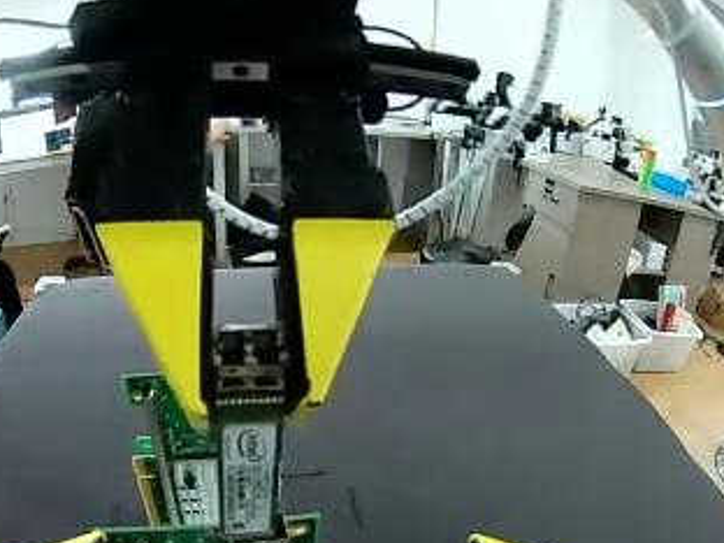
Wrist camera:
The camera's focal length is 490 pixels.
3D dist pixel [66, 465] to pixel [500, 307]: 51 cm.
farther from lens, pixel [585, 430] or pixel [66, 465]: Pixel [585, 430].
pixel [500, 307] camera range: 61 cm.
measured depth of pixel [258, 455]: 11 cm.
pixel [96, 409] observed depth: 36 cm.
